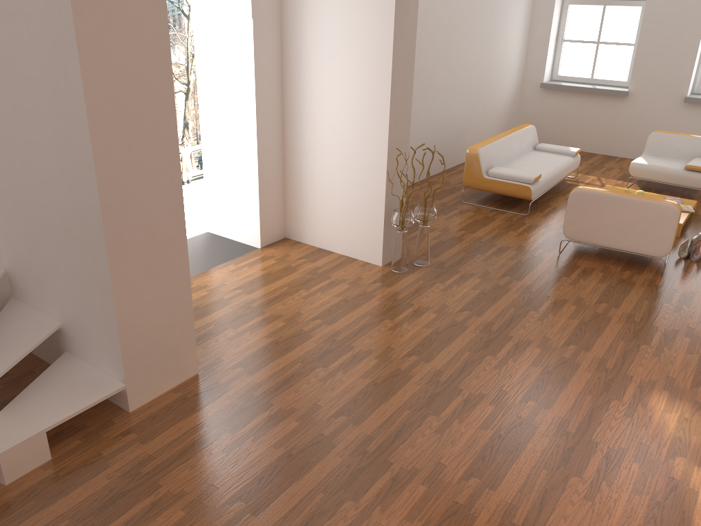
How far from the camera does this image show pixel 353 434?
327 cm

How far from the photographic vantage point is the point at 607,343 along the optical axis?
4.23 meters

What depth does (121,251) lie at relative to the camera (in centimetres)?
308

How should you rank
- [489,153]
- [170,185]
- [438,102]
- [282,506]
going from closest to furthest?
[282,506], [170,185], [489,153], [438,102]

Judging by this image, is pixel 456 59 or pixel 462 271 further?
pixel 456 59

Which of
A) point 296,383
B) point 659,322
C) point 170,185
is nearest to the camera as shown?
point 170,185

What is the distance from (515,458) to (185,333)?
198 centimetres

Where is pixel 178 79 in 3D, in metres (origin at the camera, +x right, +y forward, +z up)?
(-1.99, 7.01, 2.12)

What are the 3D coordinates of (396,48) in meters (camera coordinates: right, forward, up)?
(0.36, 4.67, 1.65)

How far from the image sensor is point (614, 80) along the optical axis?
9.52m

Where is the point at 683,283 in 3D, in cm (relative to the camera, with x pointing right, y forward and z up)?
(284, 518, -18)

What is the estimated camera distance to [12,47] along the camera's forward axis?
2928 millimetres

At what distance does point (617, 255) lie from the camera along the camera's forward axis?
226 inches

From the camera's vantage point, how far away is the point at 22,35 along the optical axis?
2845mm

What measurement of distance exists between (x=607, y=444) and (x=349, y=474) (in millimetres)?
1409

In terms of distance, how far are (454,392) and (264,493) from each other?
133 centimetres

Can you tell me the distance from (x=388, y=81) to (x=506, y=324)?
2.07 meters

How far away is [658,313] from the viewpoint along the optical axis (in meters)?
4.67

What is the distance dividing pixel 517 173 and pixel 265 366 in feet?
13.4

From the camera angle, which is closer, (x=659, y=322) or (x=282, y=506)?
(x=282, y=506)

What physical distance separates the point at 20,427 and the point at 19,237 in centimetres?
113

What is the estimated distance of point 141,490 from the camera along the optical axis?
9.39 feet

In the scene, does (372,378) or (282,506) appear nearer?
(282,506)
